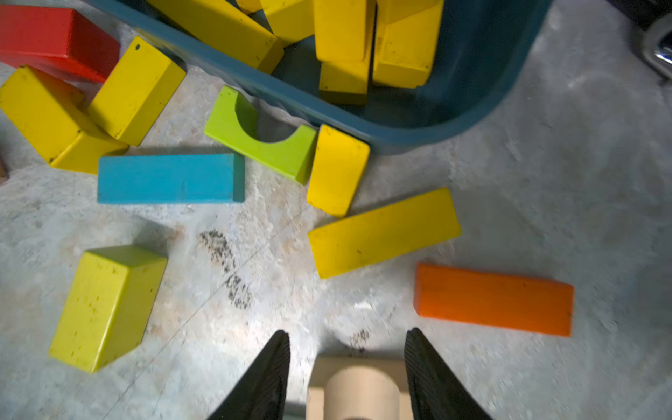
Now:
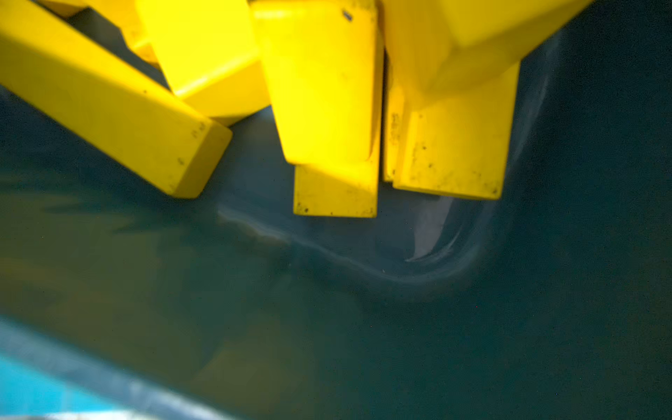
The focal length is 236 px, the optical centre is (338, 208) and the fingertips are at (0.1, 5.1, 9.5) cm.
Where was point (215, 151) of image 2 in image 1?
[276, 57]
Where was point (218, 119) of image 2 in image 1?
[280, 39]
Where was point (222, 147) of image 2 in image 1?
[279, 57]
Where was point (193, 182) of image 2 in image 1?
[265, 69]
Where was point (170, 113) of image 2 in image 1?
[254, 32]
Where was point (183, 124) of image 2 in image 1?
[261, 38]
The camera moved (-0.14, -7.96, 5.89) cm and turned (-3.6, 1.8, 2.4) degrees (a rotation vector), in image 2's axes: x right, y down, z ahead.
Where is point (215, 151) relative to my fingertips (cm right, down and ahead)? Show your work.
In image 1: (276, 57)
Lens distortion: small, but non-square pixels can throw off triangulation
Depth by eye ≈ 8.8 cm
Right of the camera = (x - centre x) × depth / focal length = (215 - 338) × 8.8 / 236 = -4.6 cm
Down from the camera = (y - centre y) × depth / focal length = (151 - 208) × 8.8 / 236 = -2.1 cm
Offset = (right, down, depth) - fingertips = (-4.6, -2.1, 8.8) - (0.1, 5.1, 9.5) = (-4.7, -7.2, -0.7) cm
Is that point where the fingertips would close? no
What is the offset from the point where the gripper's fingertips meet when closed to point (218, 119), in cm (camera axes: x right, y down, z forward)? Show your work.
In image 1: (280, 39)
Lens distortion: small, but non-square pixels can throw off triangulation
Depth by eye ≈ 8.6 cm
Right of the camera ≈ -4.4 cm
Down from the camera ≈ -3.0 cm
Offset = (right, down, depth) - fingertips = (-4.4, -3.0, 8.6) - (0.1, 5.1, 9.5) = (-4.5, -8.1, -0.9) cm
Is that point where the fingertips would close? no
